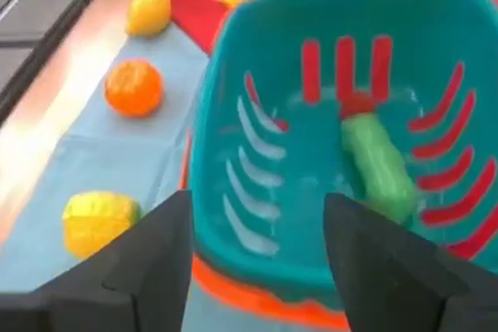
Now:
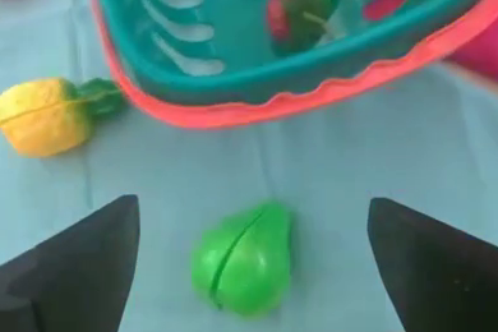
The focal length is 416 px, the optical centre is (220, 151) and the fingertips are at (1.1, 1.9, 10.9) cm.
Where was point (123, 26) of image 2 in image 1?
[202, 180]
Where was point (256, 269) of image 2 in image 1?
out of view
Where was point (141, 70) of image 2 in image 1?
[197, 227]
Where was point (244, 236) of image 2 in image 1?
out of view
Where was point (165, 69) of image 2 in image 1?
[218, 234]
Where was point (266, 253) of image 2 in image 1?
out of view
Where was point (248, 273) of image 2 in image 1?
out of view
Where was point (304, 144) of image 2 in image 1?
out of view
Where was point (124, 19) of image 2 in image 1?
[205, 175]
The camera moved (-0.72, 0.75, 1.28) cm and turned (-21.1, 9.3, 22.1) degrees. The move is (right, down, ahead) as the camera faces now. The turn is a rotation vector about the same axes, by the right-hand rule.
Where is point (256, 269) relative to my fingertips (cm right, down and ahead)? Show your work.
Match in image 1: out of view, so can't triangulate
Depth by eye ≈ 19.4 cm
Right of the camera = (x - centre x) × depth / focal length = (256 - 220) × 19.4 / 416 = 1.7 cm
Down from the camera = (y - centre y) × depth / focal length = (269 - 151) × 19.4 / 416 = 5.5 cm
Offset = (right, down, depth) - fingertips = (1.7, 5.5, 19.4) - (1.1, 1.9, 10.9) = (0.6, 3.6, 8.5) cm
Is that point where the fingertips would close? no
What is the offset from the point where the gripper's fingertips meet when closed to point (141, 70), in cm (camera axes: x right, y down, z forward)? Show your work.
Match in image 1: (197, 227)
Lens distortion: small
Without the rotation = (197, 227) rotated by (21.1, -9.3, -22.1) degrees = (130, 92)
Shift in y = 92 - 70 = 22 px
Pixels from centre = 92 - 151 = -59 px
Depth = (focal length × move down - pixels from centre × move ahead) / shift = (416 × 0.75 - (-59) × 1.28) / 22 = (312 - (-75.52)) / 22 = 387.52 / 22 = 17.6 cm
Right of the camera = (x - centre x) × depth / focal length = (141 - 220) × 17.6 / 416 = -3.3 cm
Down from the camera = (y - centre y) × depth / focal length = (70 - 151) × 17.6 / 416 = -3.4 cm
Offset = (right, down, depth) - fingertips = (-3.3, -3.4, 17.6) - (1.1, 1.9, 10.9) = (-4.4, -5.3, 6.7) cm
Is that point where the fingertips would close? no
